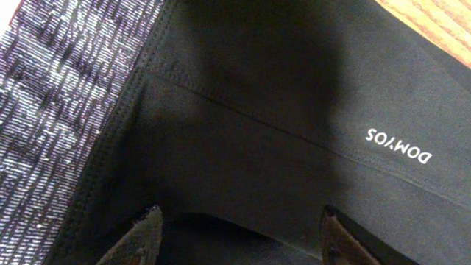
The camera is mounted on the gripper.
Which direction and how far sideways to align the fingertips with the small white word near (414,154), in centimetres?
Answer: In the left-right direction, the small white word near (414,154) is displaced from the claw by 10.5 centimetres to the right.
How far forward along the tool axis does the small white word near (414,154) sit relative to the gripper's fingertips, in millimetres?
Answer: Measured along the approach axis, the fingertips are short of the small white word near (414,154) by 49 millimetres.
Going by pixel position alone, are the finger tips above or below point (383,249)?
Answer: In the shot, the finger tips are above point (383,249).
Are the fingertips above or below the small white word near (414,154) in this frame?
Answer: In the frame, the fingertips are below the small white word near (414,154).
